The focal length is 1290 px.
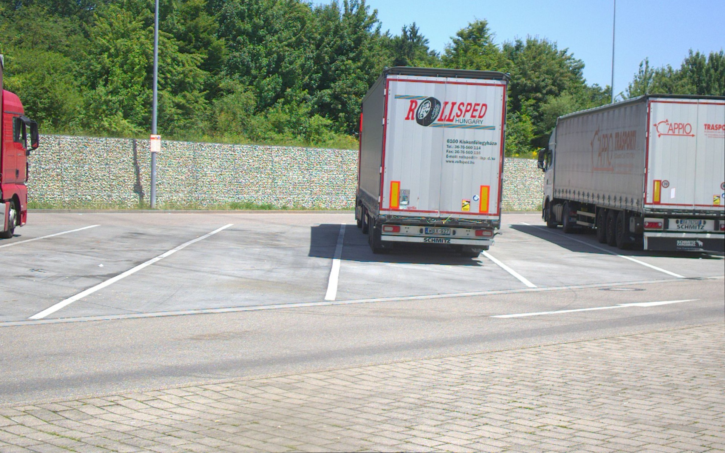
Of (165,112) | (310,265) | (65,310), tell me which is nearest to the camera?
(65,310)

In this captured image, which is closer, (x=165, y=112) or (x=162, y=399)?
(x=162, y=399)

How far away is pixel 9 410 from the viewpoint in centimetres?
788

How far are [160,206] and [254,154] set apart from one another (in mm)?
5855

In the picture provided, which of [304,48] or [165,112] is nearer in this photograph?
[165,112]

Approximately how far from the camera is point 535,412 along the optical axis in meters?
8.47

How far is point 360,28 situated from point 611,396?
52.6m

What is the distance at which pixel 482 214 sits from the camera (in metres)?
26.8

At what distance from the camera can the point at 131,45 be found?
5139 centimetres

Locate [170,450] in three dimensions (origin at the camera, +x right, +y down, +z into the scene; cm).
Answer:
(-103, 123, 702)

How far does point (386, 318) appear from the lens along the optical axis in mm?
16231

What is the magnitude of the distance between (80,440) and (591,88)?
68271 millimetres

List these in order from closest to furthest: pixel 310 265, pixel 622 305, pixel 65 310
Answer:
pixel 65 310 < pixel 622 305 < pixel 310 265

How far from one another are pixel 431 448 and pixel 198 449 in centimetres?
132

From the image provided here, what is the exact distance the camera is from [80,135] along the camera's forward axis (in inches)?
1832

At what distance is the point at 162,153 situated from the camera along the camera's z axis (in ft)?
161

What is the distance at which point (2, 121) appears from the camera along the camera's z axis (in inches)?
1082

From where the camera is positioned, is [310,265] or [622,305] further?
[310,265]

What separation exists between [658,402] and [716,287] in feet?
47.8

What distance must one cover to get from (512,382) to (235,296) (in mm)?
9737

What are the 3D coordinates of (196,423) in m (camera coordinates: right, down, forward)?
(-0.99, 1.21, 7.81)

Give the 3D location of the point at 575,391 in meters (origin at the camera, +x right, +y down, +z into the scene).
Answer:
(1.56, 1.22, 9.37)

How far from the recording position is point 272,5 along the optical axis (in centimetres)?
5784
